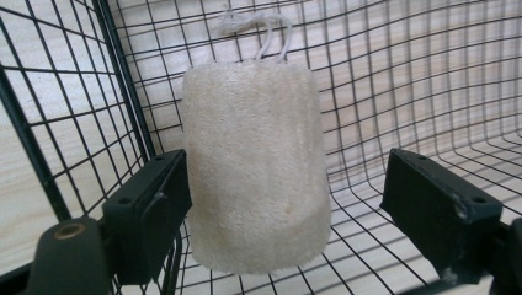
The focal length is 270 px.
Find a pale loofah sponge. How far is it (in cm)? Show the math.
Pixel: (260, 212)
Endpoints: (251, 61), (261, 271)
Span in the image = √((261 − 251)² + (271 − 61)²) = 210 px
True span ≈ 7.4 cm
Distance from the camera = focal length × true span / span in the image = 270 × 7.4 / 210 = 9.5 cm
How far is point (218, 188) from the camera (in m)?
0.096
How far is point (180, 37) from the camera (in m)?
0.136
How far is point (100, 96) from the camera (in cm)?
13.5
